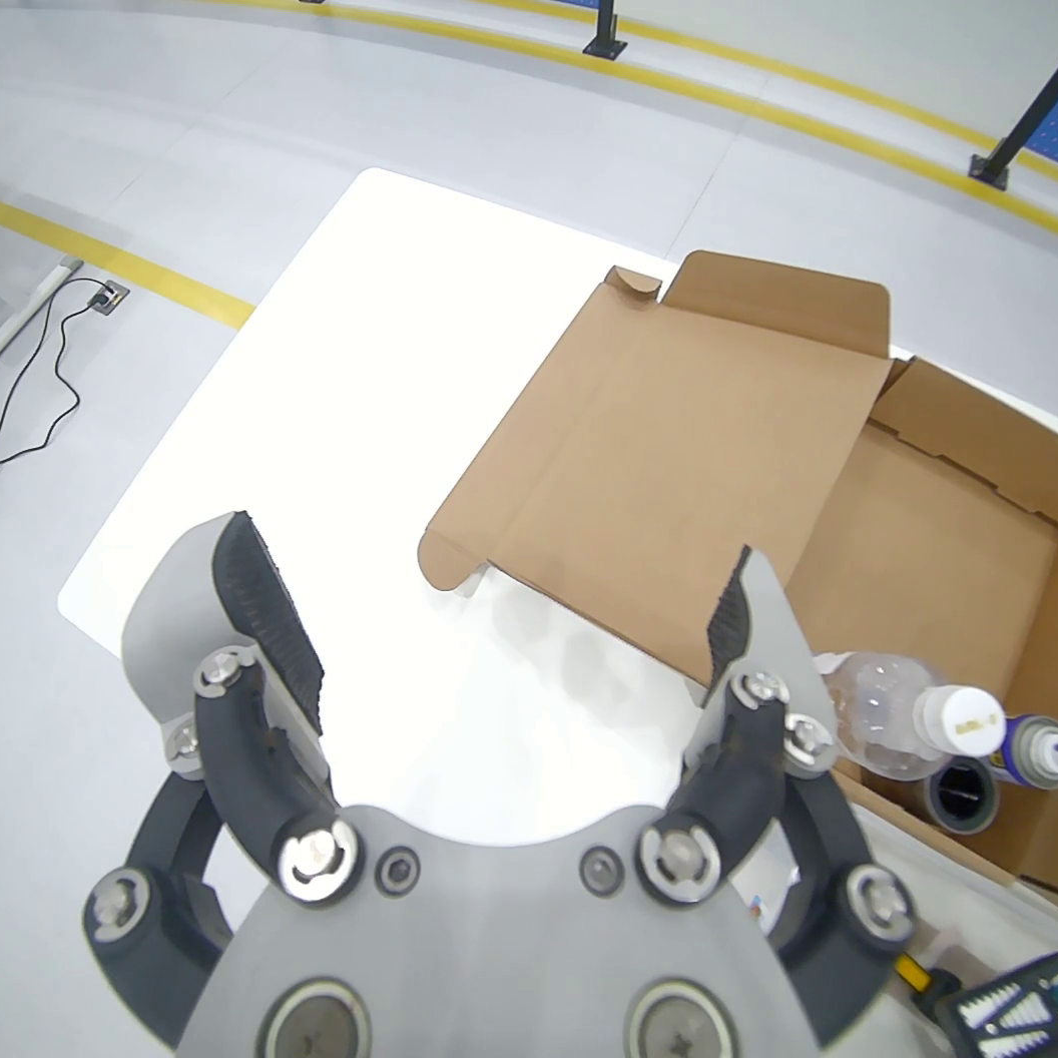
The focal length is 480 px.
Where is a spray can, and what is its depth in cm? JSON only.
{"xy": [1024, 754], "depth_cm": 26.6}
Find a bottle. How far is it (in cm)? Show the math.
Position in the image: (904, 721)
Endpoints: (909, 658), (909, 780)
Size in pixels = 780 - 658 = 122 px
Real size ~ 6.2 cm
Depth = focal length * real size / size in pixels = 480 * 6.2 / 122 = 24.4 cm
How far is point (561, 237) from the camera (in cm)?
50.7
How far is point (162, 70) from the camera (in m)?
1.939
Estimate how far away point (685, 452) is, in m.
0.395
